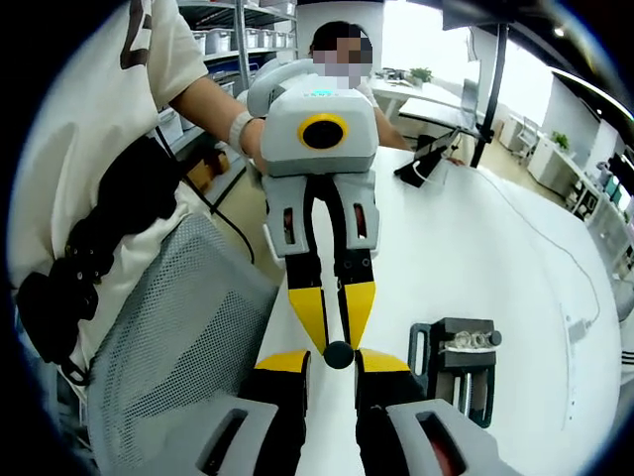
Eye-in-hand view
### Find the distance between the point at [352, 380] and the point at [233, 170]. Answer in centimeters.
194.4 centimeters

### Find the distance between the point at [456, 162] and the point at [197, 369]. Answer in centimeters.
76.1 centimeters

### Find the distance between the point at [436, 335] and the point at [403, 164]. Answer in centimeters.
43.7 centimeters

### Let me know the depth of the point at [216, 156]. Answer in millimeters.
1482 millimeters

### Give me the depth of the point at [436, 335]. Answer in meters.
0.217 meters

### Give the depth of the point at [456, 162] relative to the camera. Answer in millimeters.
514 millimeters

